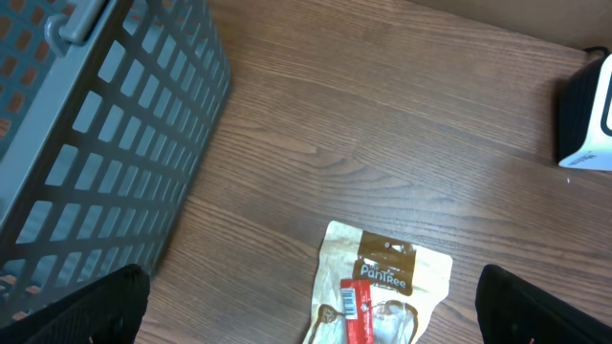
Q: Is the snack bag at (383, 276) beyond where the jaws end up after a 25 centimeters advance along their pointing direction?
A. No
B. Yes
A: A
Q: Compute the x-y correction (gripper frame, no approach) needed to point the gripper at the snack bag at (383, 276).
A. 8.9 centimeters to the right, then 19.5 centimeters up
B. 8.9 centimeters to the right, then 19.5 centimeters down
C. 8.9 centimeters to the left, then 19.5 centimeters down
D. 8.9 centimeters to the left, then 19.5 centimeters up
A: B
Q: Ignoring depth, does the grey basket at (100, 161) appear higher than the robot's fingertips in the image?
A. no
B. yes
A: B
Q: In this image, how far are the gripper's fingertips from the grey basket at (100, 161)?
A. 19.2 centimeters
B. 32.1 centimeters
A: A
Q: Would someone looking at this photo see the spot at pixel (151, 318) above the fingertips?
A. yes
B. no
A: B
